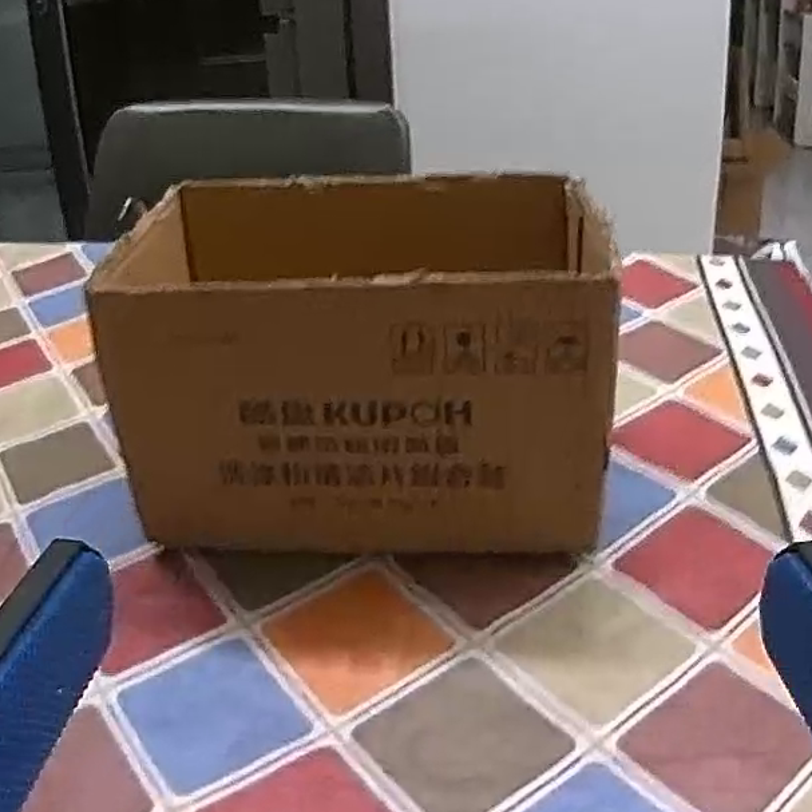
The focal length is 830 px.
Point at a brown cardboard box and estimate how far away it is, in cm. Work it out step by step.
Location: (325, 363)
Edge pixels: (99, 363), (616, 363)
Size in the image = 616 - 99 = 517 px
Physical size: about 22.7 cm
Distance from the camera = focal length * physical size / size in the image = 830 * 22.7 / 517 = 36.4 cm
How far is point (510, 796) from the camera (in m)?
0.278
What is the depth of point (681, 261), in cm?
69.4
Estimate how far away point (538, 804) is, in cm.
27.4
